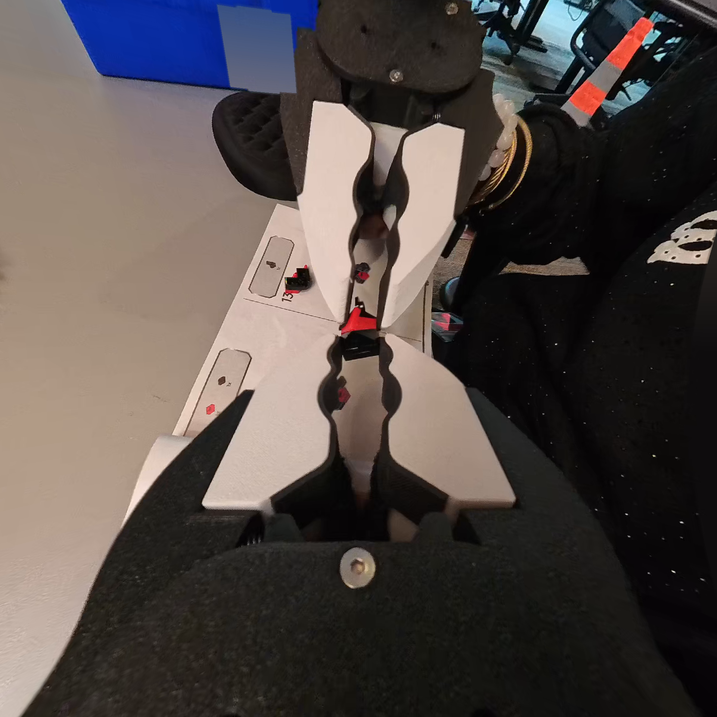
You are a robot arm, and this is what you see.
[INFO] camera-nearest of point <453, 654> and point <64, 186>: Point <453, 654>
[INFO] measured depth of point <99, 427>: 0.136 m
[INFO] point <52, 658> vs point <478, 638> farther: Point <52, 658>
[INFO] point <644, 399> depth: 0.168 m
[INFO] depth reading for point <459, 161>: 0.130 m
